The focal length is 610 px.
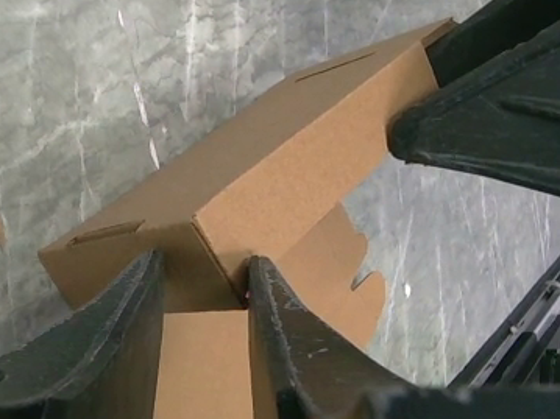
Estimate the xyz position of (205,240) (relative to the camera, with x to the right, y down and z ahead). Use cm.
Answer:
(-1.7, 0.7, 14.0)

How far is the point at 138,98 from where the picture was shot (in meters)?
0.23

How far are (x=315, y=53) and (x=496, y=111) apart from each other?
168 millimetres

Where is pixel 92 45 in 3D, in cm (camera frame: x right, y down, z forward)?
(-6.9, -6.0, 21.7)

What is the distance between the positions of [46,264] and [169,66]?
0.10 m

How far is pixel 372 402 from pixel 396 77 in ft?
0.62

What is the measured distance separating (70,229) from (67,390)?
0.468 feet

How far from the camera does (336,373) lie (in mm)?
79

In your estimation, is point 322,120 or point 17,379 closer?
point 17,379

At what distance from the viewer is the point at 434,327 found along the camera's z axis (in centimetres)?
40.3

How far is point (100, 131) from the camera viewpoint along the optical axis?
0.22 metres

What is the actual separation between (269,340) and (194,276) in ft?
0.19

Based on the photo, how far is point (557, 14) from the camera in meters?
0.22

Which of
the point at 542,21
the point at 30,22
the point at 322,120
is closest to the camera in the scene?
the point at 322,120

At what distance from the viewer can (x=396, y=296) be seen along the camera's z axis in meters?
0.37

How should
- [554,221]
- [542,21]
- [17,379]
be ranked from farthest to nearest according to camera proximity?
1. [554,221]
2. [542,21]
3. [17,379]

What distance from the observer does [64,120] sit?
0.20m

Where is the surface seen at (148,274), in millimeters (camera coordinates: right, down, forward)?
(-27, 13, 124)

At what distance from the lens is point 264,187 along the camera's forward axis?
0.16 meters

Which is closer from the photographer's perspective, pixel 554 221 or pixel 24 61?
pixel 24 61

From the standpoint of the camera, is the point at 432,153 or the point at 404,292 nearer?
the point at 432,153

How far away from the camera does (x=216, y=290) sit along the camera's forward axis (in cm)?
14.6

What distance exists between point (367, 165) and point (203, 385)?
4.32 inches
